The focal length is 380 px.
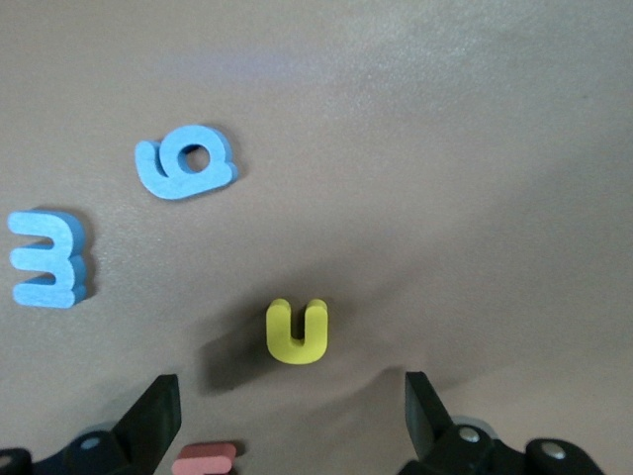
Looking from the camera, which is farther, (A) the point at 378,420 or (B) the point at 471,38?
(A) the point at 378,420

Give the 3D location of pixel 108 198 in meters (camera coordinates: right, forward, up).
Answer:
(-0.081, 0.146, 0.016)

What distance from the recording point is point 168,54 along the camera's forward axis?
5.36 inches

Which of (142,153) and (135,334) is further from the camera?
(135,334)

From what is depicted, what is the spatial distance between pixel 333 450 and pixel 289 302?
0.070 metres

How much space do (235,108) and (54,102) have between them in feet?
0.220

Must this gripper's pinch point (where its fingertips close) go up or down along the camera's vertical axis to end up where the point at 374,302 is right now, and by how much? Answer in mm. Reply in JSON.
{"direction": "up", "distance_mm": 35}

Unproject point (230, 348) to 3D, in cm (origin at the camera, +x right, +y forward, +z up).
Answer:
(-3.6, 15.6, -4.5)

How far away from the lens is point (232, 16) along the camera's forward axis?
133 millimetres

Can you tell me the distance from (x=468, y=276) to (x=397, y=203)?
1.60 inches

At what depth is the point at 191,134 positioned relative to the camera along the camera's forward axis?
134 millimetres

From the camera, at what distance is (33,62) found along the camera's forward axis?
0.450 feet

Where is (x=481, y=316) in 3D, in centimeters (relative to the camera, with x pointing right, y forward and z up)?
(6.5, 15.2, -3.1)

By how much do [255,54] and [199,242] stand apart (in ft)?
0.237

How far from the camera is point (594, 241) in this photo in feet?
0.479

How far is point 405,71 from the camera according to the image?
0.136m

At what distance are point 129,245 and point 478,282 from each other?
0.137 m

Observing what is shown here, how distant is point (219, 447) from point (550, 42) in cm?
20.2

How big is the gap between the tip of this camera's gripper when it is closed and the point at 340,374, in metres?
0.021

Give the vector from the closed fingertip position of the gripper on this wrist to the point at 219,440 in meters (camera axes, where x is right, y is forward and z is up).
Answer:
(-0.032, 0.000, -0.027)

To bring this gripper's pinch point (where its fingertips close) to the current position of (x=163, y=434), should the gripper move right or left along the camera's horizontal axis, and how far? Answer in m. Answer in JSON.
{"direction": "left", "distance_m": 0.043}

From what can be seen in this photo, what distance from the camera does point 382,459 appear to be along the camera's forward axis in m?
0.165

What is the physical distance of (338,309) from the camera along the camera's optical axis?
0.500ft

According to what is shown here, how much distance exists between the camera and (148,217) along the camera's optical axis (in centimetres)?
14.7
